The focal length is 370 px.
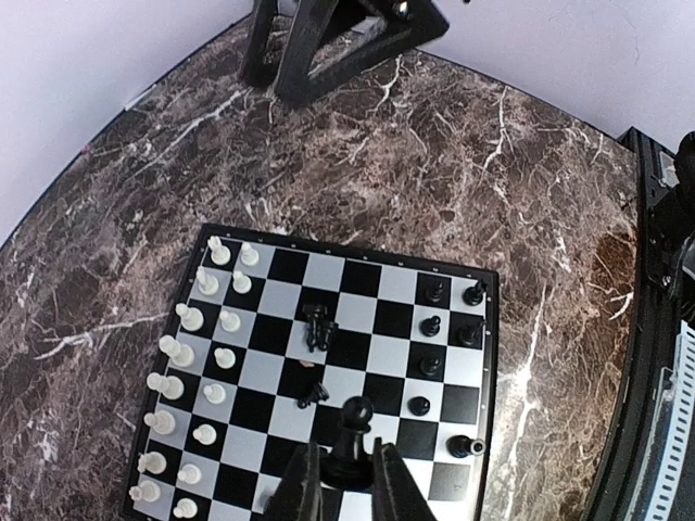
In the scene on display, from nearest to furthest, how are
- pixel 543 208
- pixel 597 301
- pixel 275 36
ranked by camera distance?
pixel 597 301 < pixel 543 208 < pixel 275 36

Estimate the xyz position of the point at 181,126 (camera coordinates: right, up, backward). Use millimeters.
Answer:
(-202, 175, -432)

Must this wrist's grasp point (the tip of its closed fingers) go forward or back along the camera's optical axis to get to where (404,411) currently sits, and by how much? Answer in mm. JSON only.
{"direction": "forward", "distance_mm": 175}

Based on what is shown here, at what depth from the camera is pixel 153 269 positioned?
338mm

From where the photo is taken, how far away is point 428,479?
0.243 metres

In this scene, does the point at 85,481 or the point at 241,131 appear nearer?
the point at 85,481

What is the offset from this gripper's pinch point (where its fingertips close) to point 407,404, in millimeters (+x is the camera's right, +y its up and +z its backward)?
(51, -55, -177)

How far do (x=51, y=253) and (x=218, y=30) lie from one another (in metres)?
0.487

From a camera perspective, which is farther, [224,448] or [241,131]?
[241,131]

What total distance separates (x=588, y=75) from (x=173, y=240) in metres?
0.643

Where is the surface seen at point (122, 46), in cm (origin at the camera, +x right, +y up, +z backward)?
(-31.4, 31.3, -41.5)

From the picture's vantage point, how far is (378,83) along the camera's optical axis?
0.472m

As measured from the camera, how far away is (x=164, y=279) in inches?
13.15

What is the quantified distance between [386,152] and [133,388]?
357 mm

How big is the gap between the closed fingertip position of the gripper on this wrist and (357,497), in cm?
18.9

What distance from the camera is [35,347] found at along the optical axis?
294 mm

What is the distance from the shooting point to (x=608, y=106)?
47.3cm

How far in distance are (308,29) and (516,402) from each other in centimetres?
31.3

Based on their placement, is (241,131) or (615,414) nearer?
(615,414)

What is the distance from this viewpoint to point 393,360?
0.286 meters

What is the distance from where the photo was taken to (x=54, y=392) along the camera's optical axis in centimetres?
27.5

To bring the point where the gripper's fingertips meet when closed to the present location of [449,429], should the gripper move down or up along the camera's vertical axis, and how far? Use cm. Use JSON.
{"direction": "down", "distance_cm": 7.5}

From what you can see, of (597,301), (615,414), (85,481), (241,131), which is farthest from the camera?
(241,131)

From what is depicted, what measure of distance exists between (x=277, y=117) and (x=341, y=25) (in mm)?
299

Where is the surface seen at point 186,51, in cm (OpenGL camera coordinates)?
(-26.2, 36.2, -53.5)

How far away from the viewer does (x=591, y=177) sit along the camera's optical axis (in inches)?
15.99

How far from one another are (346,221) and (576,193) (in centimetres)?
29.0
